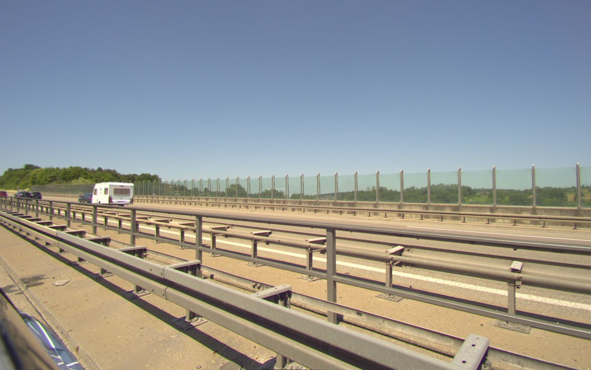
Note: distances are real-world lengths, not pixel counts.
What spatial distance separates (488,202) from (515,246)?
37.3 feet

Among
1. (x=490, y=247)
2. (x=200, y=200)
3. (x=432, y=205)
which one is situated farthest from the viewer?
(x=200, y=200)

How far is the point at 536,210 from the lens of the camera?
18.0 m

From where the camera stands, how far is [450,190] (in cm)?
2133

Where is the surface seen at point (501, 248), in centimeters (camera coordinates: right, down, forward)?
(645, 193, 940)

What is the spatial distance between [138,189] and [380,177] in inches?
871

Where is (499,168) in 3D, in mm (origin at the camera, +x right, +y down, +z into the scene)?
(13196, -926, 19443)

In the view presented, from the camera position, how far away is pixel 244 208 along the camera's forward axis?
3541 centimetres

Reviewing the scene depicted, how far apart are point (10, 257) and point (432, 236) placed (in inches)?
516

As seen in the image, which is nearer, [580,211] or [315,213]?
[580,211]

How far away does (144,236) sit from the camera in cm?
961

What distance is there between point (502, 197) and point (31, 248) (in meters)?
23.0

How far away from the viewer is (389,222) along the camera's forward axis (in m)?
21.0

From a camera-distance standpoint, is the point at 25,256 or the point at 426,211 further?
the point at 426,211

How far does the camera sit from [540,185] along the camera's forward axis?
59.3 feet

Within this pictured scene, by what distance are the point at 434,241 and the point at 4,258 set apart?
11716 mm

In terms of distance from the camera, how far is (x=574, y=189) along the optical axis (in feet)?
56.2

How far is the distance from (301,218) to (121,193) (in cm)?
1704

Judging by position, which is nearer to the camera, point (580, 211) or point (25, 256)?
point (25, 256)

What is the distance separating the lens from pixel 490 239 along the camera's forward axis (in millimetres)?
11836

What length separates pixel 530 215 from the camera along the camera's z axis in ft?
56.7

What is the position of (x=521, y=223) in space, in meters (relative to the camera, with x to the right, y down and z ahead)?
(13.55, 2.27, 18.04)

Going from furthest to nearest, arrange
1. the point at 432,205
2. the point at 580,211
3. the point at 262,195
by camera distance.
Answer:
the point at 262,195 → the point at 432,205 → the point at 580,211
